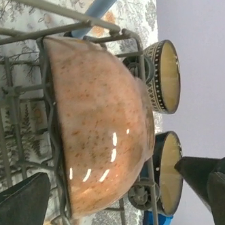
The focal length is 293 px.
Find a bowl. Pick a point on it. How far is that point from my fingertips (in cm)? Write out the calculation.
Where the fingertips would meet: at (129, 175), depth ~ 14.9 cm
Bowl: at (99, 125), depth ~ 16.0 cm
Ahead = object depth - fingertip depth = 16.0 - 14.9 = 1.1 cm
Right of the fingertips ~ -1.7 cm
Down from the fingertips ~ -2.6 cm
Straight-line distance = sqrt(ahead**2 + right**2 + down**2) = sqrt(1.1**2 + (-1.7)**2 + (-2.6)**2) = 3.3 cm
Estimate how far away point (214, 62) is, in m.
0.615
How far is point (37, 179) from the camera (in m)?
0.132
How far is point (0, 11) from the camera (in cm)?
22.9
